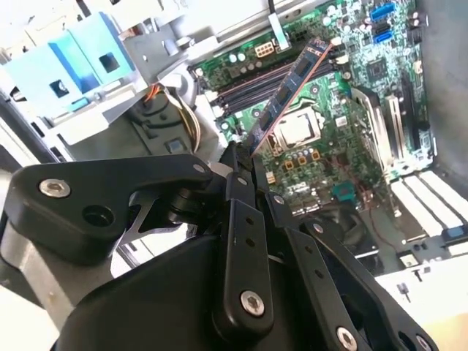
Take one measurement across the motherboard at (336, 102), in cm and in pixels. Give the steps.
Actual size ≈ 24.3 cm
Endpoints: (297, 19), (381, 198)
Size in pixels = sqrt((381 - 297)^2 + (198 - 19)^2) = 198 px
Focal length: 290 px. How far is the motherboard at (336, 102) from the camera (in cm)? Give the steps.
Distance = focal length * actual size / size in pixels = 290 * 24.3 / 198 = 35.6 cm
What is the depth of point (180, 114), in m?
0.371
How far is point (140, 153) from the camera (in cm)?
38.2
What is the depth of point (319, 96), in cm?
35.0
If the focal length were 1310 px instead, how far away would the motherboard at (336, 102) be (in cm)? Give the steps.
Distance = focal length * actual size / size in pixels = 1310 * 24.3 / 198 = 160.8 cm
